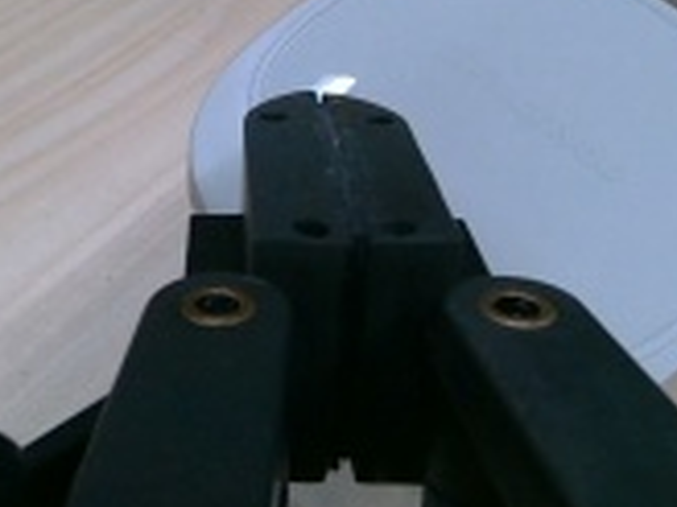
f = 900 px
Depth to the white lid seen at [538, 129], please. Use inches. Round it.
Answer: around 5 in
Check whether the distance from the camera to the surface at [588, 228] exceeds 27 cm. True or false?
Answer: false
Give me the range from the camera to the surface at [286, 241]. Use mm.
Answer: around 84 mm
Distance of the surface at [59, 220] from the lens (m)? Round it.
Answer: around 0.24 m
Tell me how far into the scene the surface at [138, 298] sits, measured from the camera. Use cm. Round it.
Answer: around 23 cm
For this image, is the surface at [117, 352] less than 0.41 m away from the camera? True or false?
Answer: true
